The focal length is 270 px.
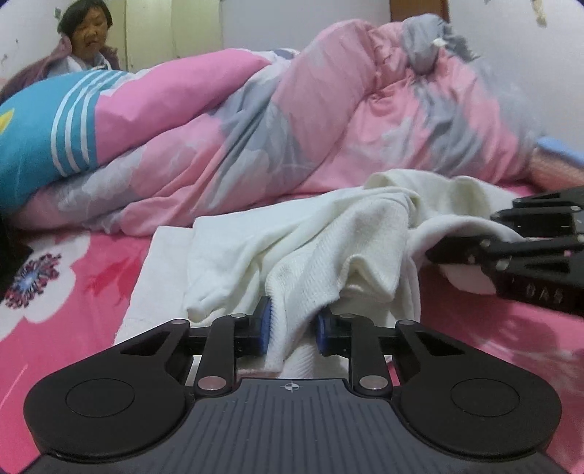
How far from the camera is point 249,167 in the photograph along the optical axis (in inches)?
13.25

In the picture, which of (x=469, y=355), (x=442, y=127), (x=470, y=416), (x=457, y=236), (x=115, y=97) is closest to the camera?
(x=470, y=416)

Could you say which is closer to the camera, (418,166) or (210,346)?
(210,346)

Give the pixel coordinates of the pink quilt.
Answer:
(329, 120)

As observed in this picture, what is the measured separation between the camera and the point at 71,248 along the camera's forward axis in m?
0.317

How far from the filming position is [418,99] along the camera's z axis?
429mm

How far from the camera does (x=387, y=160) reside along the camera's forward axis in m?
0.391

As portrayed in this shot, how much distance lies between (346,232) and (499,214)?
113 millimetres

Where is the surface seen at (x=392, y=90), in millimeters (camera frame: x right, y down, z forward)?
(200, -304, 467)

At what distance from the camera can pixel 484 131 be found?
383 millimetres

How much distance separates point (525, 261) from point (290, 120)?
0.333 meters

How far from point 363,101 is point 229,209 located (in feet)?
1.055

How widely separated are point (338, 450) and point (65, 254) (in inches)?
17.24

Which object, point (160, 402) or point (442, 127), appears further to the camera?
point (442, 127)

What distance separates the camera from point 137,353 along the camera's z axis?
0.241 ft

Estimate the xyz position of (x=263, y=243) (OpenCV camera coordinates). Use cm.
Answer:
(-1.7, 0.1, 15.5)

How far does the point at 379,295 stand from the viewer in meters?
0.140

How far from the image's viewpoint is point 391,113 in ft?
1.388
